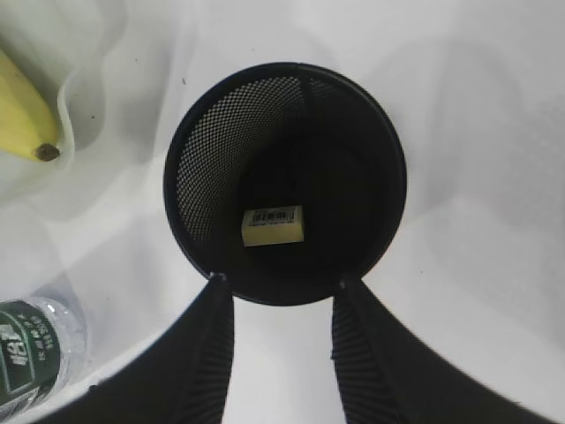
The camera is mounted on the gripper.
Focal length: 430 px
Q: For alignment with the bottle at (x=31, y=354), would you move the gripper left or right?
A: left
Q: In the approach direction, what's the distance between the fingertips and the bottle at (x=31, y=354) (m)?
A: 0.064 meters
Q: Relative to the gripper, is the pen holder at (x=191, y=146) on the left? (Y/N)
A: Y
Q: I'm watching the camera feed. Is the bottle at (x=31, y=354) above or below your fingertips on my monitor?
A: below
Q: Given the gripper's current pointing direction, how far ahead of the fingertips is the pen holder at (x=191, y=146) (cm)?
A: 5.3 centimeters
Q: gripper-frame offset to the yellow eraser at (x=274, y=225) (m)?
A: left: 0.001 meters, down: 0.032 meters, forward: 0.095 meters
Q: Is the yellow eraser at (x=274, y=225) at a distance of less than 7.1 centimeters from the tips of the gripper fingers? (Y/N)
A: N
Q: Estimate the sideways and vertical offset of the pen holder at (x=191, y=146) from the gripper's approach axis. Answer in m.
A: left: 0.031 meters, up: 0.024 meters
